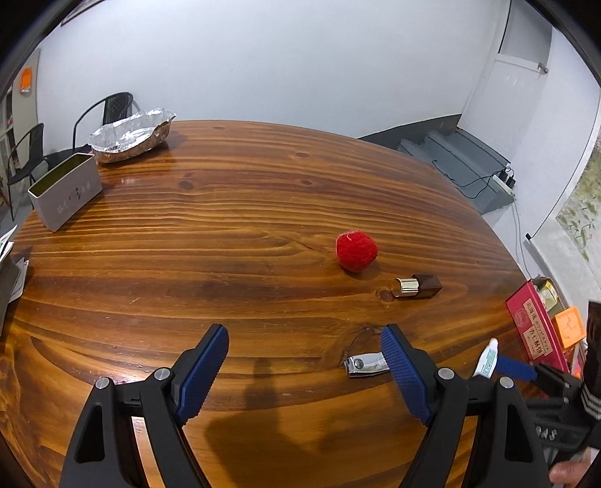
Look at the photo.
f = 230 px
**Question:** Would you mind estimating how wide the red fuzzy ball is?
**Answer:** around 39mm

